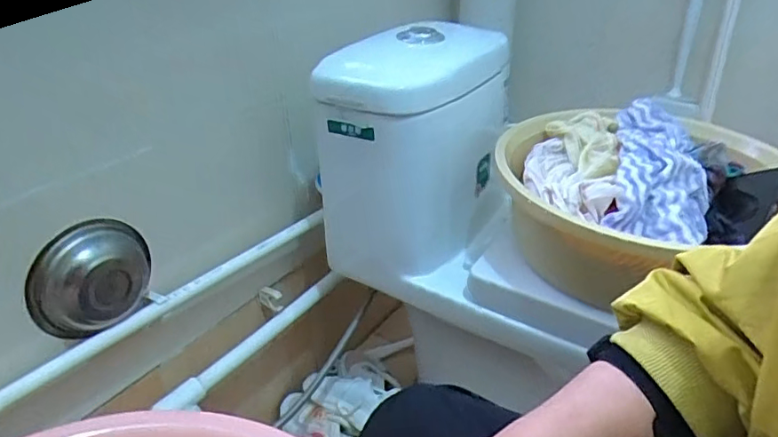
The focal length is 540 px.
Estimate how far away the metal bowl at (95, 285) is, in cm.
62.0
